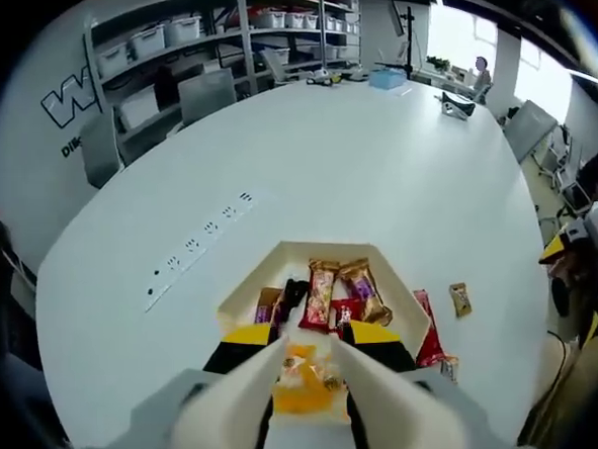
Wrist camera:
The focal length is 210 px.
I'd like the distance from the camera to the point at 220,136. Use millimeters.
579 mm
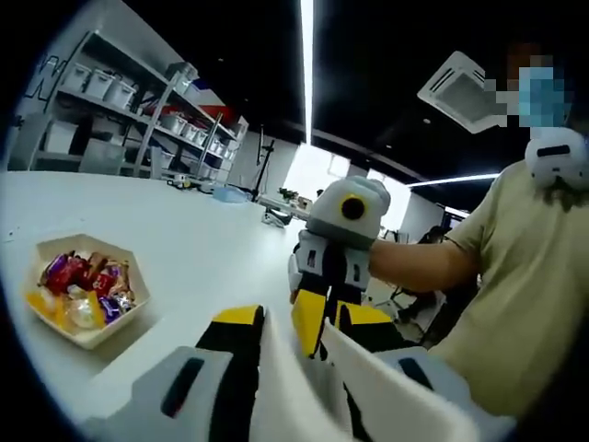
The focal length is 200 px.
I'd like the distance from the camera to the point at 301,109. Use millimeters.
3844 mm
